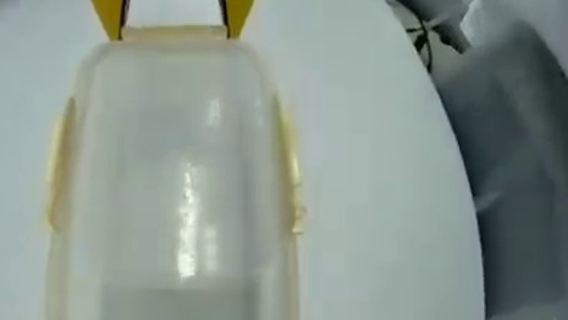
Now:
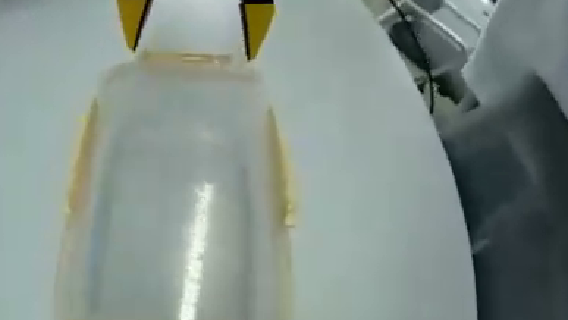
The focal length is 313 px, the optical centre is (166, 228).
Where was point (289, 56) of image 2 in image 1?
[281, 22]
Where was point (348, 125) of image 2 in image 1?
[342, 84]
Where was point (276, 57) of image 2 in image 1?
[268, 27]
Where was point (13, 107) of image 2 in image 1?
[27, 98]
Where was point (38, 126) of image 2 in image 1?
[53, 113]
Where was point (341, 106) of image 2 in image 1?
[334, 66]
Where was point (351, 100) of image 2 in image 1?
[344, 59]
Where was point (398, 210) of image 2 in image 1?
[395, 162]
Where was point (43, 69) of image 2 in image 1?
[49, 59]
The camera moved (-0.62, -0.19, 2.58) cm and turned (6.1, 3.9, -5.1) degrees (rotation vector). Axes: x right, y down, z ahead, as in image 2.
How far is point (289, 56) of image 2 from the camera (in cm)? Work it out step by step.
Same point in image 1: (281, 22)
Lens distortion: too large to triangulate
Estimated depth ~ 28.9 cm
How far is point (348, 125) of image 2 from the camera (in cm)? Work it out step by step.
Same point in image 1: (342, 84)
Lens distortion: too large to triangulate
Estimated depth ~ 25.3 cm
